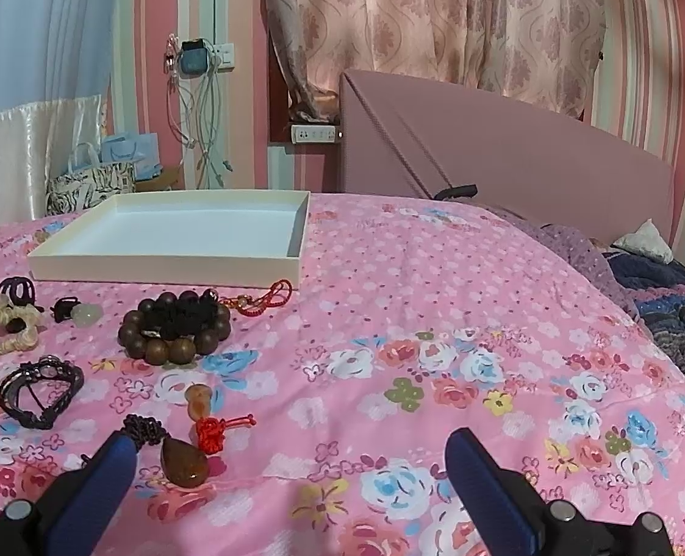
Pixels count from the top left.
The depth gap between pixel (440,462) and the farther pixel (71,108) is 25.4 inches.
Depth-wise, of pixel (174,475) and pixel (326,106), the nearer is pixel (174,475).
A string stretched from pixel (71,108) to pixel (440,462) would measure 49.4 inches.
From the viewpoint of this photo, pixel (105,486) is 2.7 inches away.
